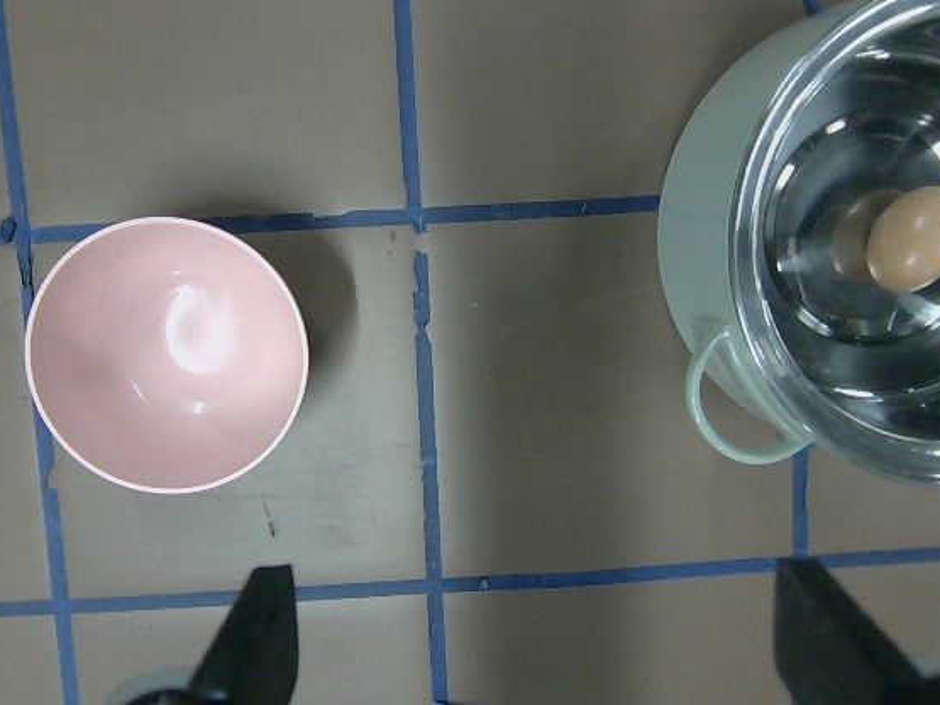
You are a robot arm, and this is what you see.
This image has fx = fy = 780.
Estimate how much forward motion is left before the fingertips come level with the pot at x=834, y=197. Use mm.
298 mm more.
I need to point straight at the pot at x=834, y=197. How much left/right, how much up/down (mm)?
197 mm right and 86 mm up to line up with the pot at x=834, y=197.
Distance the end effector must still advance to draw even with the egg at x=917, y=238 (mm)?
Roughly 258 mm.
